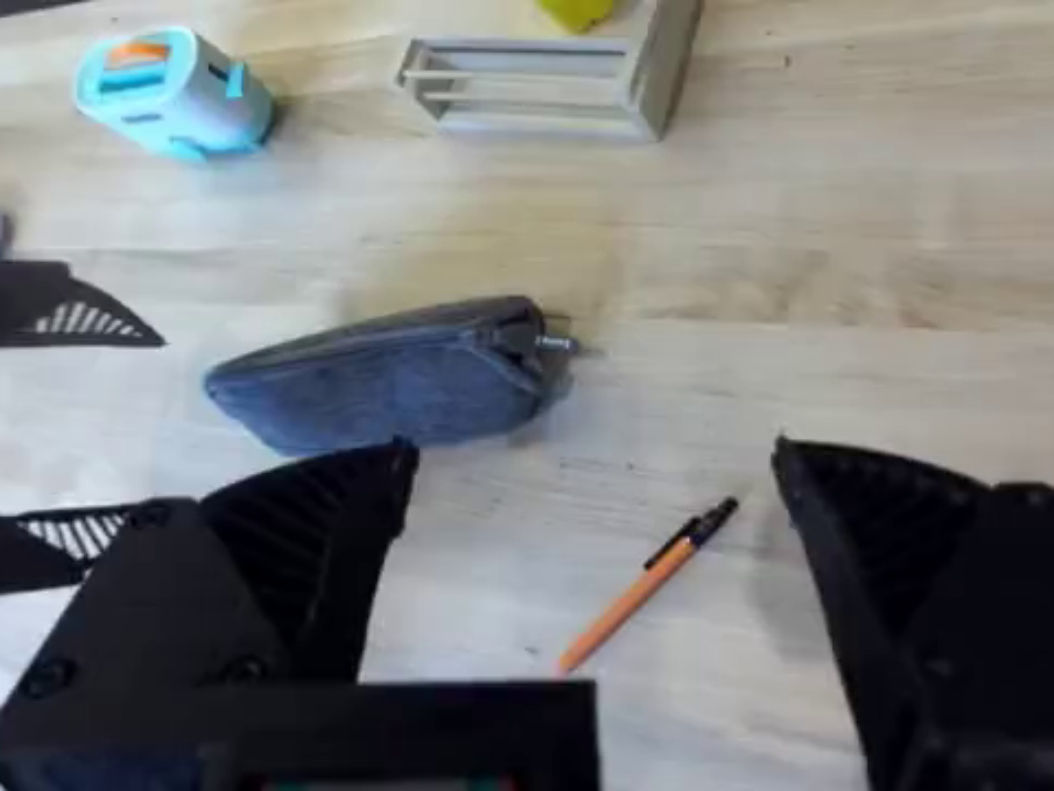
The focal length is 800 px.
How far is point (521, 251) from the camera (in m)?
0.55
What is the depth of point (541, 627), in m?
0.49
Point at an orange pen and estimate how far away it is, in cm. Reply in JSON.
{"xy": [644, 583], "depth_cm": 46.4}
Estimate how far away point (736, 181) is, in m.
0.50
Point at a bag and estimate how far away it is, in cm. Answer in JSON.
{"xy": [389, 379], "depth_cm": 48.9}
